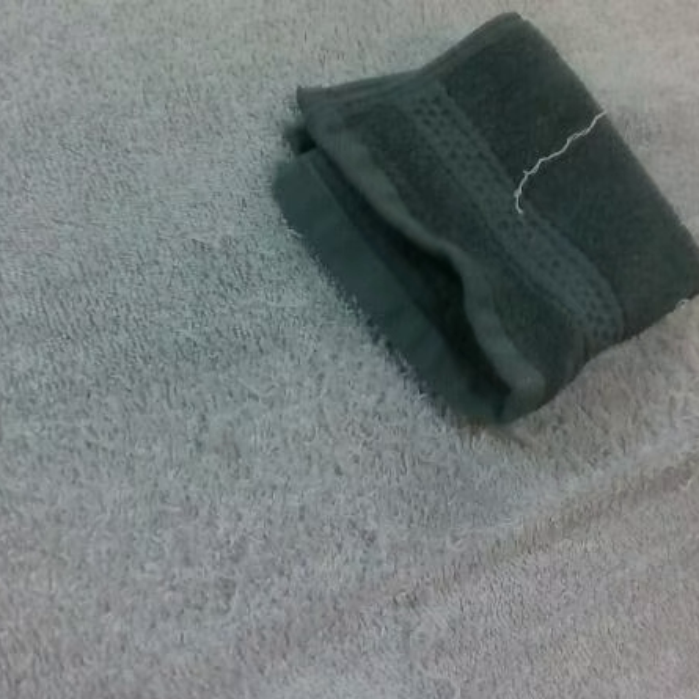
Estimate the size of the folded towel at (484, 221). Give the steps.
Actual span ≈ 12.9 cm
Endpoints: (381, 76), (585, 363)
Apparent span = √((585 - 381)² + (363 - 76)²) = 352 px
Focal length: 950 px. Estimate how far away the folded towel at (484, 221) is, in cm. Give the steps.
Distance from the camera = focal length × actual span / apparent span = 950 × 12.9 / 352 = 34.8 cm
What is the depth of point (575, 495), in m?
0.33
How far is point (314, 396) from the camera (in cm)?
30.5
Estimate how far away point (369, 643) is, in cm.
28.3
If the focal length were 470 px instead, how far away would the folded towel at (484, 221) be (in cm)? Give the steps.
Distance from the camera = focal length × actual span / apparent span = 470 × 12.9 / 352 = 17.2 cm
